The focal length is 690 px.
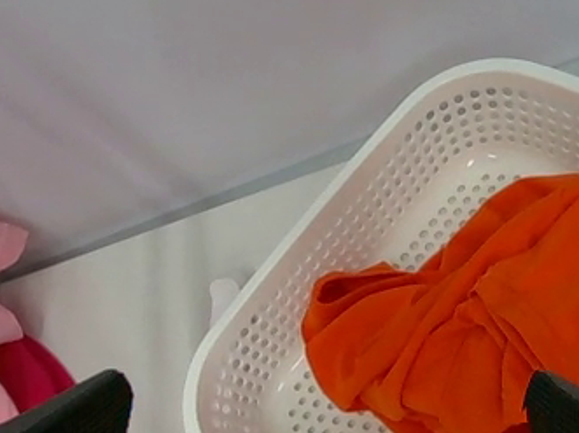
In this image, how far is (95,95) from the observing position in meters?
0.535

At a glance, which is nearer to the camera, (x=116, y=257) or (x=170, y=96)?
(x=170, y=96)

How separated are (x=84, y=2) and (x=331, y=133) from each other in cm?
23.0

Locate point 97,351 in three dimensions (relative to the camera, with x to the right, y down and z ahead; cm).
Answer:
(-17.3, 12.3, 62.0)

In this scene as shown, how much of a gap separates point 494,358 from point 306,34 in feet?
0.893

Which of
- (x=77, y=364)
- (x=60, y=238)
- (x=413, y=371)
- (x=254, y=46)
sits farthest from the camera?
(x=60, y=238)

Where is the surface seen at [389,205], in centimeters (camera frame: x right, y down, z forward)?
(7.7, -0.8, 53.0)

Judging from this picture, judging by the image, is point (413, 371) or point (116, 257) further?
point (116, 257)

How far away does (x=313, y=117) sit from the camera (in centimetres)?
59.0

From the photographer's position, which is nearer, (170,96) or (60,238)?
(170,96)

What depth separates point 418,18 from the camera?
52.0 cm

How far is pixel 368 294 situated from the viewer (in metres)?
0.470

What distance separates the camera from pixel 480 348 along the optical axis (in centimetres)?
38.7

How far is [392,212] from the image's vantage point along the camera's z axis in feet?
1.757

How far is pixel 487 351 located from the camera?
0.384 m

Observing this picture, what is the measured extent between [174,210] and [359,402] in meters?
0.293

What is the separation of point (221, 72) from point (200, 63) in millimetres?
18

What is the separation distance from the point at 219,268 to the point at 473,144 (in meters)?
0.240

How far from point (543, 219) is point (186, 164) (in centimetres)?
32.7

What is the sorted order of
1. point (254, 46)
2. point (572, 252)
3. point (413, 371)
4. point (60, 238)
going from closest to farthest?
point (572, 252), point (413, 371), point (254, 46), point (60, 238)

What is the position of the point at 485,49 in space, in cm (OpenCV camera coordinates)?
(15.6, -13.2, 55.4)

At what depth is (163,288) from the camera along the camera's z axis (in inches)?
24.51

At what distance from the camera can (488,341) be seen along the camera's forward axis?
0.386m
